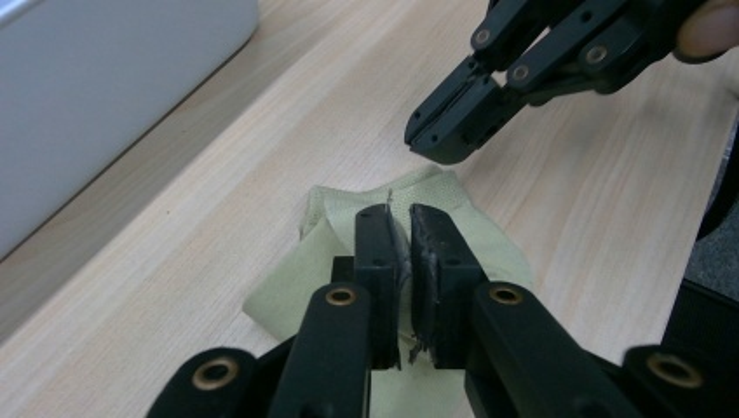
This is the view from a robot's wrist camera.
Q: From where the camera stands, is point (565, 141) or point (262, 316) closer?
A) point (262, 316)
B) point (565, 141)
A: A
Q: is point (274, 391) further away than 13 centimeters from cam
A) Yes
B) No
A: B
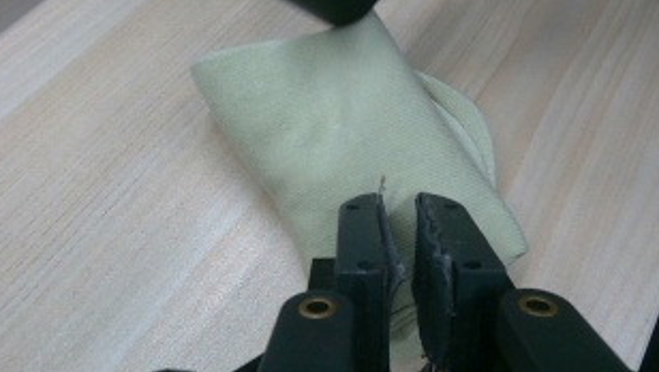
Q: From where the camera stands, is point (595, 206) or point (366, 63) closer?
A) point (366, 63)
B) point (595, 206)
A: A
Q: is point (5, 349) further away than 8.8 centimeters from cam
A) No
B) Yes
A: B
